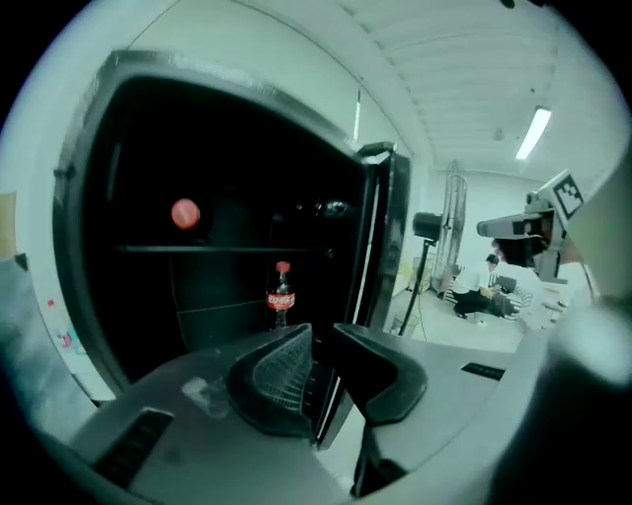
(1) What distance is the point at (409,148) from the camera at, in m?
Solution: 1.965
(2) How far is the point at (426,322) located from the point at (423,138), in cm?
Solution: 279.7
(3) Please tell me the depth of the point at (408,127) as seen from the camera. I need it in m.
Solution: 1.576
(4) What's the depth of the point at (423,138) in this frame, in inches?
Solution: 70.5
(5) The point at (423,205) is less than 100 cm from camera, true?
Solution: No
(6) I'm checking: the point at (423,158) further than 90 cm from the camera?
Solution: Yes
